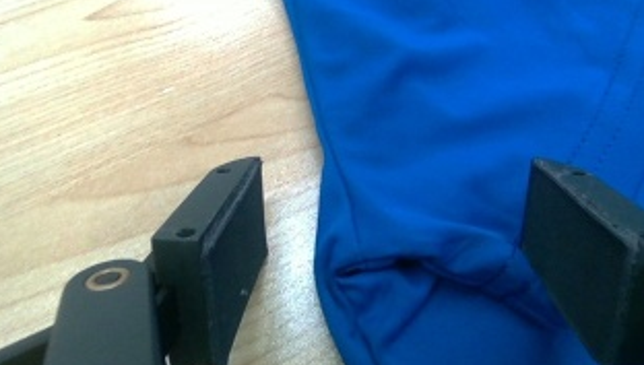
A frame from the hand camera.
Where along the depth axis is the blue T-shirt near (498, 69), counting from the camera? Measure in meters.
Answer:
The camera is 0.126 m from the blue T-shirt near (498, 69).
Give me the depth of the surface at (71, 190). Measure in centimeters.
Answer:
11.5 cm or so.
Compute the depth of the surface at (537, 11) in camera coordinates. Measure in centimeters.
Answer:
It's about 13.6 cm away.
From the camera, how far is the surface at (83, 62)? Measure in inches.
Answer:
Looks like 5.2 in.
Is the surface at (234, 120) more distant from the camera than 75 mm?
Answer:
Yes.
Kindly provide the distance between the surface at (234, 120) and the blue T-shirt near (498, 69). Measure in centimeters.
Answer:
It's about 7.7 cm.
